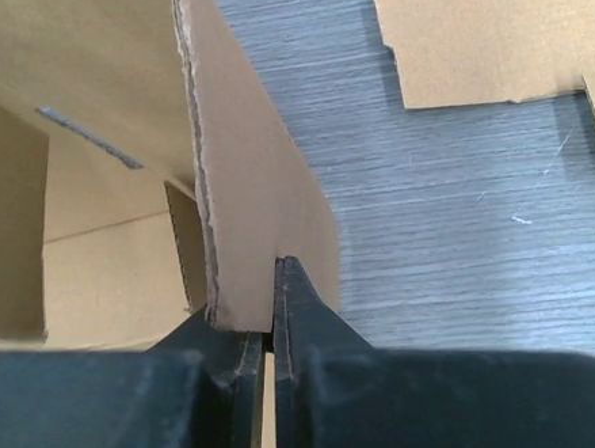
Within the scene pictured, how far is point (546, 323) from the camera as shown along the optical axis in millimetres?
227

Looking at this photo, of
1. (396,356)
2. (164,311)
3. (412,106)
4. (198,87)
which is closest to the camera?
(396,356)

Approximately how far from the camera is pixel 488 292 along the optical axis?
23.3 centimetres

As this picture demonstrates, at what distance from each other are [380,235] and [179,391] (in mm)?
212

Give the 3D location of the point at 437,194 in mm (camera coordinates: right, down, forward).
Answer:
(63, -13, 240)

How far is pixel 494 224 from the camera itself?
0.771 feet

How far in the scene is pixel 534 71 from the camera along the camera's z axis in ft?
0.768

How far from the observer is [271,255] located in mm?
123

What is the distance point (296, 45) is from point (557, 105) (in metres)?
0.123

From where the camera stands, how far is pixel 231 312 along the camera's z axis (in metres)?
0.091

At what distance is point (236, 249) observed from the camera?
3.84 inches

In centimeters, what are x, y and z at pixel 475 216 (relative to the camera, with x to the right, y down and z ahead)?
(7.8, -0.3, 23.7)

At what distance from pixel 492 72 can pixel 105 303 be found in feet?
0.699

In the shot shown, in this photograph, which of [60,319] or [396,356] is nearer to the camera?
[396,356]

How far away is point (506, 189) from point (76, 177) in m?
0.211

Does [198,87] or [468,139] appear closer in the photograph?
[198,87]

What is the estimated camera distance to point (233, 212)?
9.9 cm

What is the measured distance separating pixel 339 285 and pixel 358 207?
3.7 cm

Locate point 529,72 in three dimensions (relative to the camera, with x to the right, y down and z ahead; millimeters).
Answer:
(102, -67, 234)

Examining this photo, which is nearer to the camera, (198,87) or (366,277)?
(198,87)

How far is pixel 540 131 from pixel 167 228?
7.04 inches

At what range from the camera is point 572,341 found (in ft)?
0.738

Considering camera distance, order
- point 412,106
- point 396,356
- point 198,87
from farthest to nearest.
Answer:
point 412,106 → point 198,87 → point 396,356
